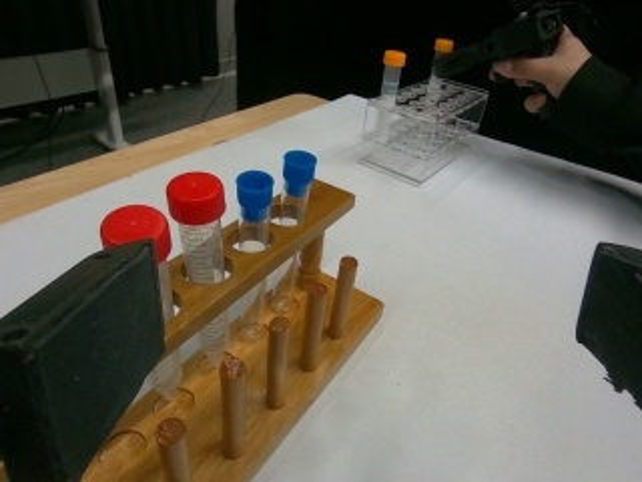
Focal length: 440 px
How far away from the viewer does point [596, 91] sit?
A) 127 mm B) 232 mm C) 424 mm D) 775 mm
C)

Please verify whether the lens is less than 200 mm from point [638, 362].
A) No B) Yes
B)

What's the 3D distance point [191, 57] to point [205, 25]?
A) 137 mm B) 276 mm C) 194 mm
C)

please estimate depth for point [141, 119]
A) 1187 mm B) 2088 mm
B)

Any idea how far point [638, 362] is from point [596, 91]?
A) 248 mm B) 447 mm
B)

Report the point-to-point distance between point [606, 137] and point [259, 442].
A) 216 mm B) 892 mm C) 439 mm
C)

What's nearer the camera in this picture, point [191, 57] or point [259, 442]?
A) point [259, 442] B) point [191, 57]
A)

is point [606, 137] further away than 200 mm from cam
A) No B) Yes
B)

